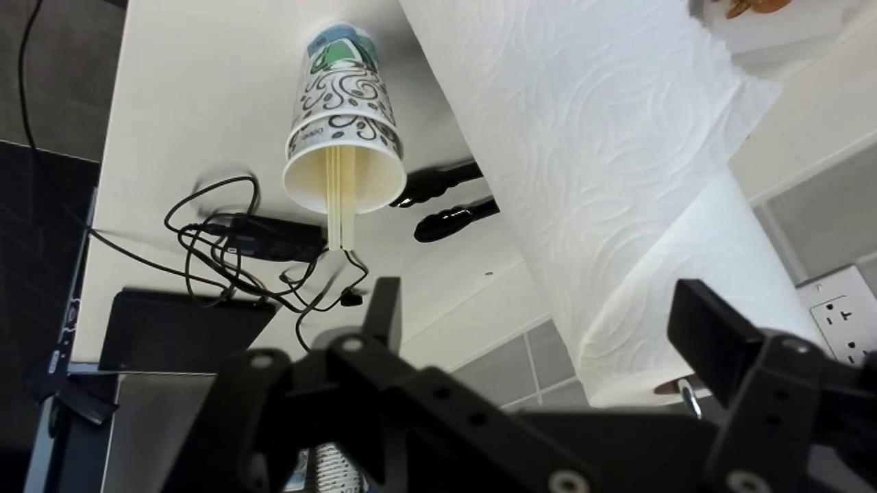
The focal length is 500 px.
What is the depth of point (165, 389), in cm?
109.2
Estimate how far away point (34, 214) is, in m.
1.980
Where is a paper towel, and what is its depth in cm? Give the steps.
Location: (607, 107)
Edges: (506, 219), (779, 89)
Apparent span = √((779 − 506)² + (219 − 89)²) = 302 px
Physical span ≈ 13.2 cm
Distance = focal length × physical span ÷ apparent span = 500 × 13.2 ÷ 302 = 21.9 cm
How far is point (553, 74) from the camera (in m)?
0.237
